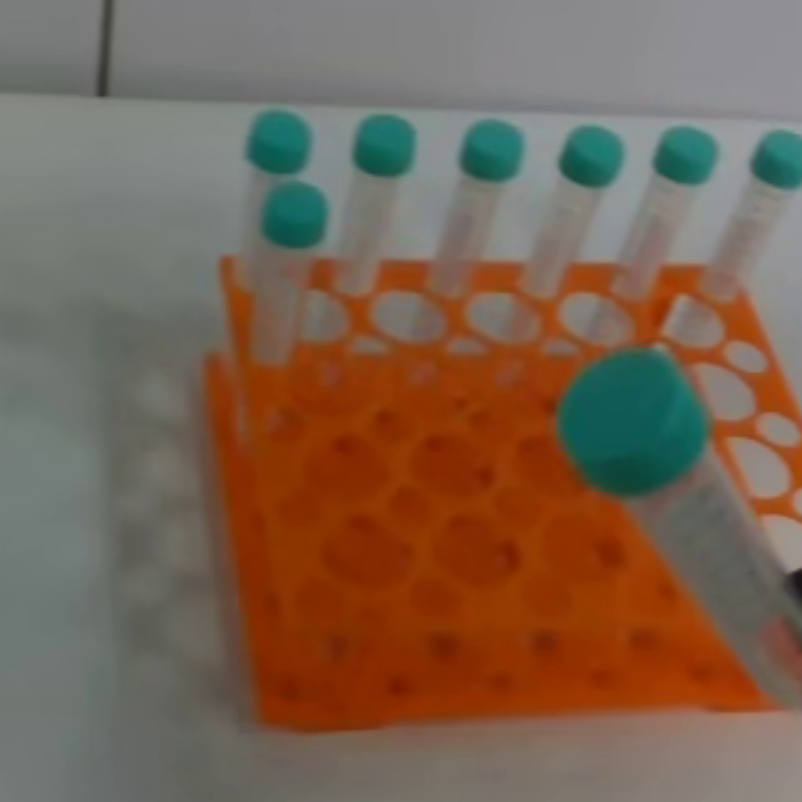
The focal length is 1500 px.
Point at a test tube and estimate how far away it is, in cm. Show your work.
Location: (383, 142)
Endpoints: (362, 293), (389, 116)
Size in pixels = √((389 - 362)² + (293 - 116)²) = 179 px
True size ≈ 6.3 cm
Distance from the camera = focal length × true size / size in pixels = 1500 × 6.3 / 179 = 52.8 cm
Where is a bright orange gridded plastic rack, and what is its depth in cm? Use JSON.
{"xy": [433, 572], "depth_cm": 46.4}
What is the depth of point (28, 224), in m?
0.621
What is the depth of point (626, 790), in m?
0.495
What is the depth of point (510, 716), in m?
0.500
